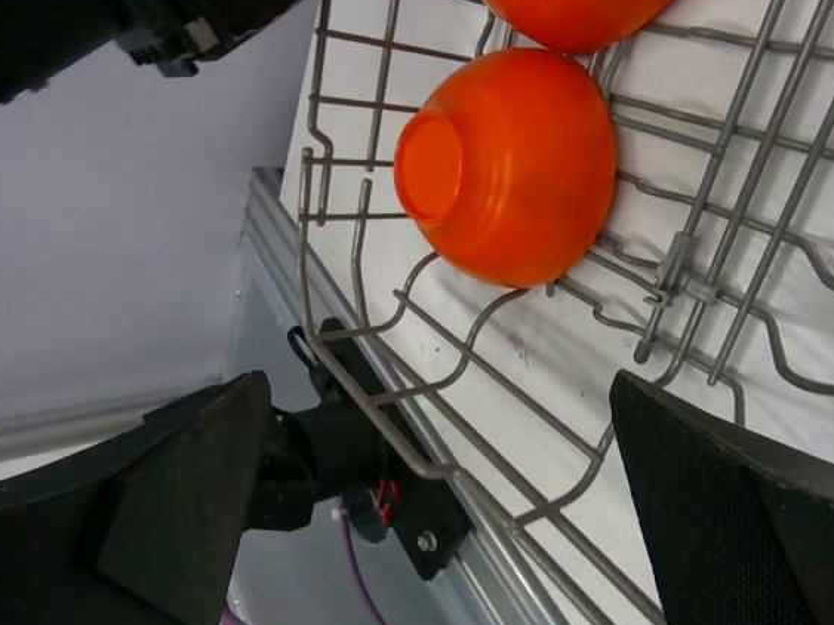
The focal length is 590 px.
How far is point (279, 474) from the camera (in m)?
0.34
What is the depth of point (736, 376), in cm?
21.8
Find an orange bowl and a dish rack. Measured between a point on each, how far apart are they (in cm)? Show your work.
Orange bowl: pixel (504, 163), depth: about 22.6 cm
Dish rack: pixel (734, 264), depth: about 21.4 cm
Offset in the image plane: about 9.3 cm
Depth offset = 22.6 - 21.4 = 1.2 cm
Distance = sqrt(offset in the image plane^2 + depth offset^2) = sqrt(9.3^2 + 1.2^2) = 9.4 cm
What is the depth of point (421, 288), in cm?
37.4
